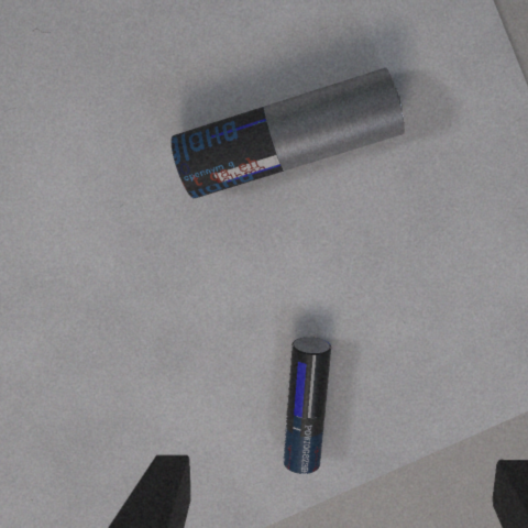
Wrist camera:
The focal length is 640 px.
Right or left: which way to slide the gripper toward the battery seen at (288, 133)?
Answer:
left
Identify the one nearer the gripper fingertips: the battery seen at (306, 404) or the spot at pixel (101, 318).
Answer:
battery seen at (306, 404)
From the wrist camera view, how far is the spot at pixel (405, 433) from the fingertips? Answer in millimetres. Digits only.
Answer:
126
Guess how far the battery seen at (288, 133) is from the lens. Answer in millimetres. Digits only.
Answer:
192
How far does the spot at pixel (53, 263) sit to either side of the jaws? Answer in millimetres. Digits only. Positive means right.
Answer:
-95
